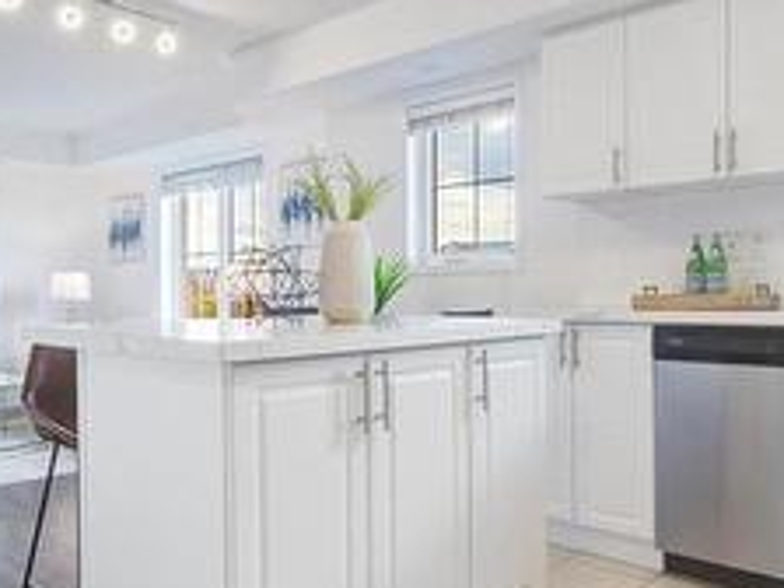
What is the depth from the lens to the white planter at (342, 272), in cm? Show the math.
Edge pixels: (346, 220), (348, 324)
Real size across the view ≈ 27.1 cm
Size in the image = √((348 - 346)² + (324 - 220)²) = 104 px
Focal length ≈ 800 px
Depth = focal length · real size / size in the image = 800 · 27.1 / 104 = 208.5 cm
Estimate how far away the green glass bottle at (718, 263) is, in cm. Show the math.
Edge pixels: (717, 234), (717, 292)
Real size across the view ≈ 22.8 cm
Size in the image = 292 - 234 = 58 px
Depth = focal length · real size / size in the image = 800 · 22.8 / 58 = 314.5 cm
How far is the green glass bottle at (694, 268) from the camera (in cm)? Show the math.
Edge pixels: (696, 235), (695, 294)
Real size across the view ≈ 23.3 cm
Size in the image = √((696 - 695)² + (294 - 235)²) = 59 px
Depth = focal length · real size / size in the image = 800 · 23.3 / 59 = 315.9 cm
